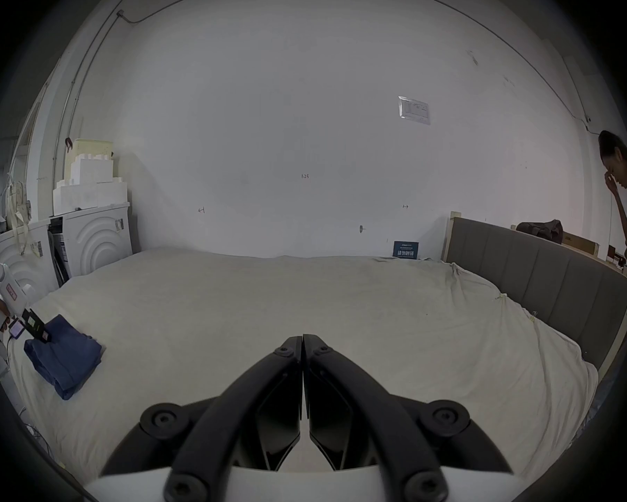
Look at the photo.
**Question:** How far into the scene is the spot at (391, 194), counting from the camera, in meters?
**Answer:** 1.092m

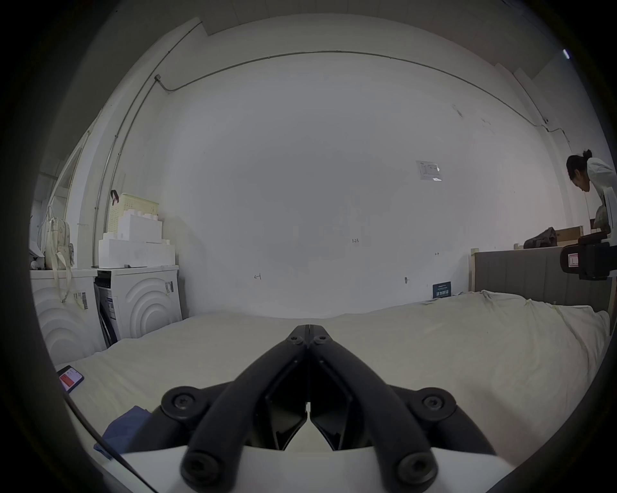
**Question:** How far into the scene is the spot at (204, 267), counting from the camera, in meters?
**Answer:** 1.191m

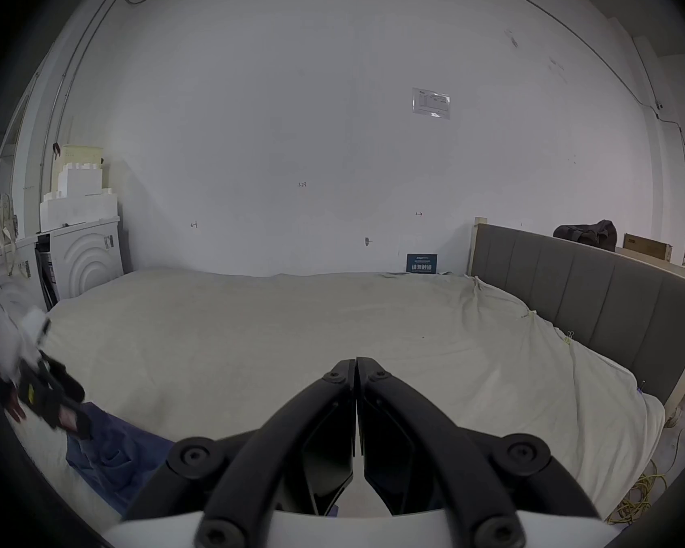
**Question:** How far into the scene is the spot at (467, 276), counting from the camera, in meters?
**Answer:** 1.064m

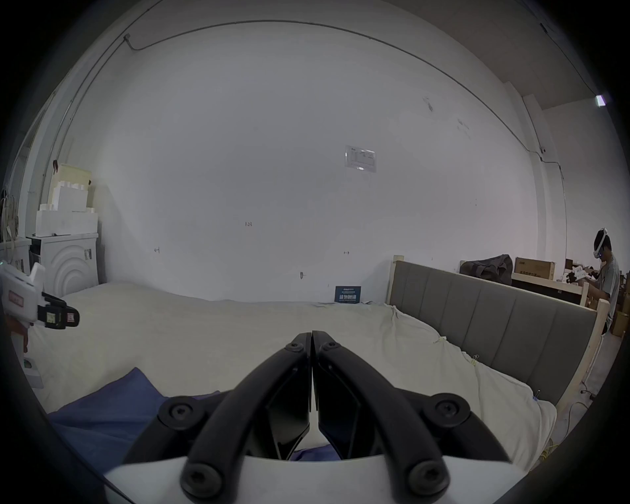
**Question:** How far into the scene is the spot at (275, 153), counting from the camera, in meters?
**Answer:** 1.043m

